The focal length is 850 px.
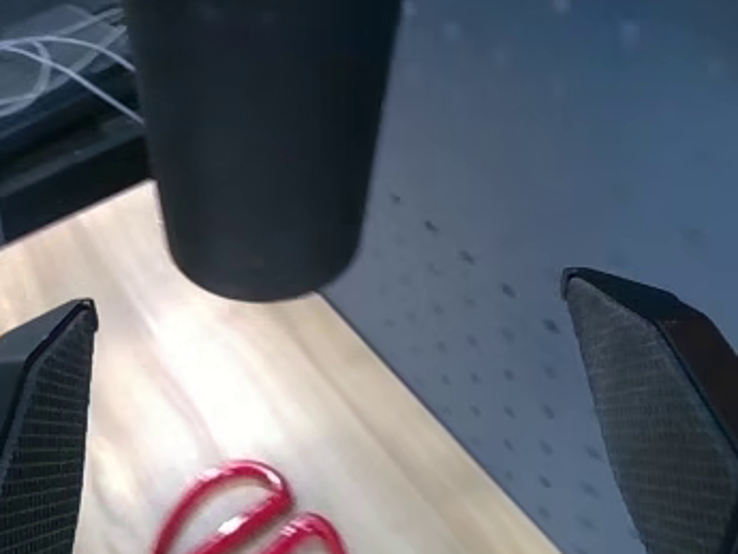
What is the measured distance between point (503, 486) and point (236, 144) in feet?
0.86

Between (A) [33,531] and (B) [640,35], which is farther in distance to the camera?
(B) [640,35]

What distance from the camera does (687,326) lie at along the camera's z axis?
0.11m

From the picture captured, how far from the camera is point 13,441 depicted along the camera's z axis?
9.5cm

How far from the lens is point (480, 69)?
0.970ft

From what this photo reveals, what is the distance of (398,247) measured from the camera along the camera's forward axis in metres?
0.41

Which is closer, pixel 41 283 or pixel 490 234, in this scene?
pixel 490 234

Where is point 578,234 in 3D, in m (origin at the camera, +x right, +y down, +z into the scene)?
(0.069, -0.014, 0.289)

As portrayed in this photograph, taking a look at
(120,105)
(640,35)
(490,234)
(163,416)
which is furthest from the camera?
(120,105)

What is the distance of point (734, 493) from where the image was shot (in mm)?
88

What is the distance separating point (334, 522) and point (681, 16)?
0.29 metres

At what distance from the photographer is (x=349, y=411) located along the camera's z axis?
460 millimetres

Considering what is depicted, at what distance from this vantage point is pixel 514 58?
27.7 centimetres

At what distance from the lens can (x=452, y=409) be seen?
44.0cm

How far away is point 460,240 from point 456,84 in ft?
0.24

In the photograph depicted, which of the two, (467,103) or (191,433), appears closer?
(467,103)

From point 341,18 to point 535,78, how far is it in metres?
0.09

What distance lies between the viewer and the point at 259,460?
441 mm

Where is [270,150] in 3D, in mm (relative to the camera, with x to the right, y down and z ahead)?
(-27, -34, 225)

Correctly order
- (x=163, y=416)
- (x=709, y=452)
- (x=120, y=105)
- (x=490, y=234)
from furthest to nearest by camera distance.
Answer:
(x=120, y=105)
(x=163, y=416)
(x=490, y=234)
(x=709, y=452)

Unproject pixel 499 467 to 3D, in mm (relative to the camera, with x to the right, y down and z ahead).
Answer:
(63, 93, 419)

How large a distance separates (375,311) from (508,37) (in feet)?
0.73

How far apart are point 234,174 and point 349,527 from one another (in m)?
0.24
